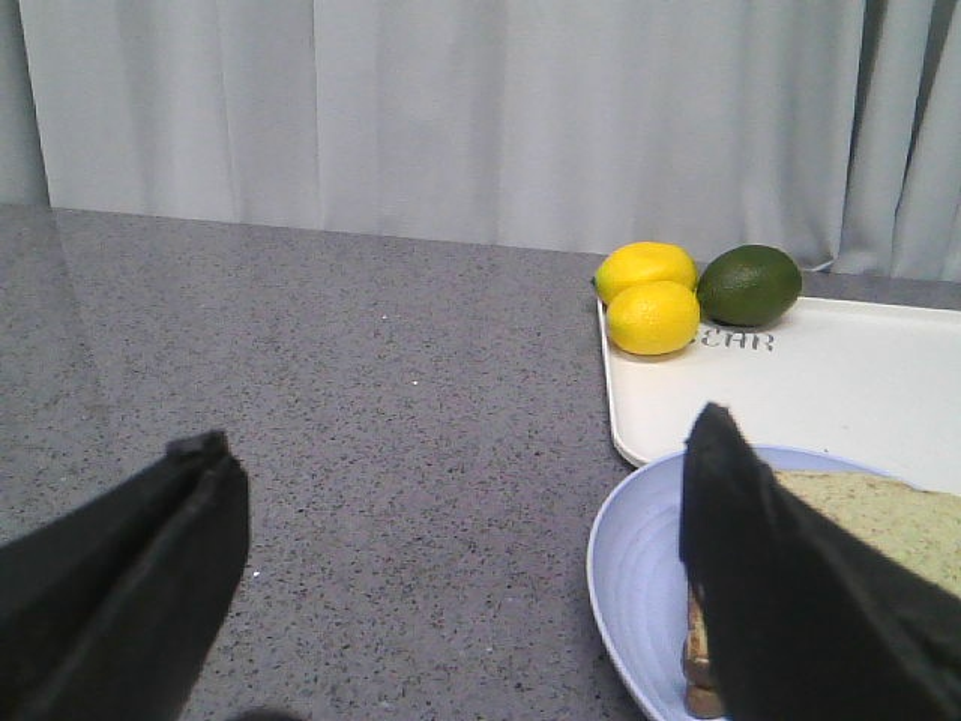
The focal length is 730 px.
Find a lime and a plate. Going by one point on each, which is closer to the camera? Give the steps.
Lime: pixel (753, 284), depth ≈ 58.9 cm
Plate: pixel (646, 556), depth ≈ 37.8 cm
Depths: 37.8 < 58.9
Closer: plate
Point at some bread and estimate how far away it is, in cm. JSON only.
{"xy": [885, 518], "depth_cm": 34.3}
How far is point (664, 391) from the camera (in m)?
0.529
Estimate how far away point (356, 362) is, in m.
0.545
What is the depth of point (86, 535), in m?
0.074
